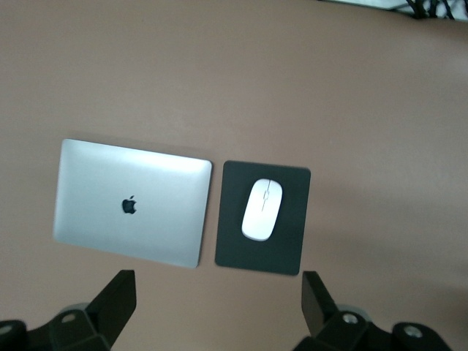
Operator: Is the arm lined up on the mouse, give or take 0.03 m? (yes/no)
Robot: no
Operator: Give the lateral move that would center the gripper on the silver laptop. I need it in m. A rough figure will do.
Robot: left by 0.20
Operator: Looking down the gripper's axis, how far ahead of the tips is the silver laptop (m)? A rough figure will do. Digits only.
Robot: 0.39
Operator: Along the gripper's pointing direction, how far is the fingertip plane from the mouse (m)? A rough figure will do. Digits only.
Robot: 0.35
